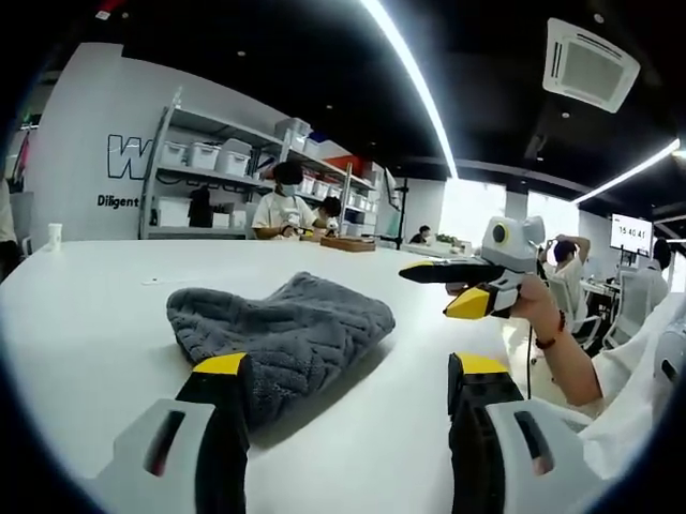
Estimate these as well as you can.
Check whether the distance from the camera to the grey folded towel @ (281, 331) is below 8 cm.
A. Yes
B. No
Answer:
B
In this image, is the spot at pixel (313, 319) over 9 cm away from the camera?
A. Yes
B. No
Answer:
A
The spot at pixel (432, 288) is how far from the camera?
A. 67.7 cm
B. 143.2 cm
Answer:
A
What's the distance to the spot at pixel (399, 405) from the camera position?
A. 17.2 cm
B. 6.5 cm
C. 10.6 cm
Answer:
A
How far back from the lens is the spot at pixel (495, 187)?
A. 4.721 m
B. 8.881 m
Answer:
A
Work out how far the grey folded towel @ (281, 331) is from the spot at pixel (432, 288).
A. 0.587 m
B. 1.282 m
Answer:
A
